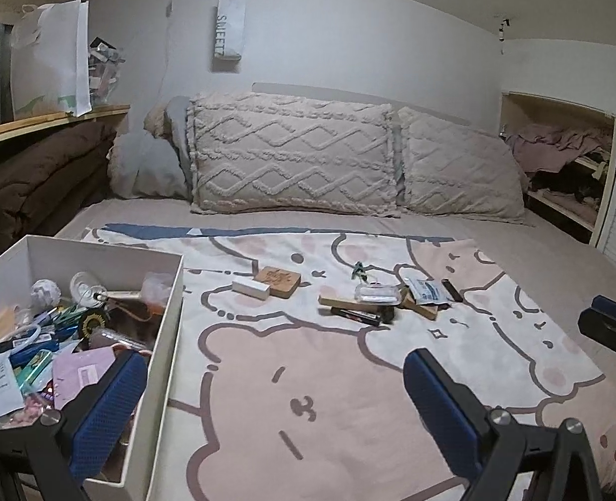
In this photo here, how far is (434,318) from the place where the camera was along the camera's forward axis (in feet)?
1.619

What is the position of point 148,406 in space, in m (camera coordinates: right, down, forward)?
(-0.121, 0.122, 0.193)

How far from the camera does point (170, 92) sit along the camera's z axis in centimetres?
112.0

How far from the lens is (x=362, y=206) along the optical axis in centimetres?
98.1

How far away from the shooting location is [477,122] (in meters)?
1.431

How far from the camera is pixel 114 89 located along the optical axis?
0.837 metres

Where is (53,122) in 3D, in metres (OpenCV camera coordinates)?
(-0.667, -0.363, 0.559)

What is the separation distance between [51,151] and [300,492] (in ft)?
2.664

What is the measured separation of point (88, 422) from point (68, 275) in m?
0.403

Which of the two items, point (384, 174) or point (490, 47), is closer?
point (384, 174)

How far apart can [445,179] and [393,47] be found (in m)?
0.724

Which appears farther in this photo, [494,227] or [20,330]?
[494,227]

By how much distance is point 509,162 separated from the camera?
1.138 metres

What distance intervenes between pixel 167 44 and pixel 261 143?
2.484ft

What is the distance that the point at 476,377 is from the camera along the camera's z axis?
36.3cm

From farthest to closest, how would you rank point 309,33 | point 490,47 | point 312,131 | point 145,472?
point 490,47
point 309,33
point 312,131
point 145,472

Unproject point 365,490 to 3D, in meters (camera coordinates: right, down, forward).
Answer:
(0.062, 0.223, 0.221)

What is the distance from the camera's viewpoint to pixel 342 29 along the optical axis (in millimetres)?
1119

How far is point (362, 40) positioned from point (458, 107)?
0.621m

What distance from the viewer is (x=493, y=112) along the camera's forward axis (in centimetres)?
141.4

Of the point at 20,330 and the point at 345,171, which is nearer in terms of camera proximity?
the point at 20,330

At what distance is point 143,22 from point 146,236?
3.600 feet

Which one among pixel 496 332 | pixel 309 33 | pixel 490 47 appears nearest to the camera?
pixel 496 332
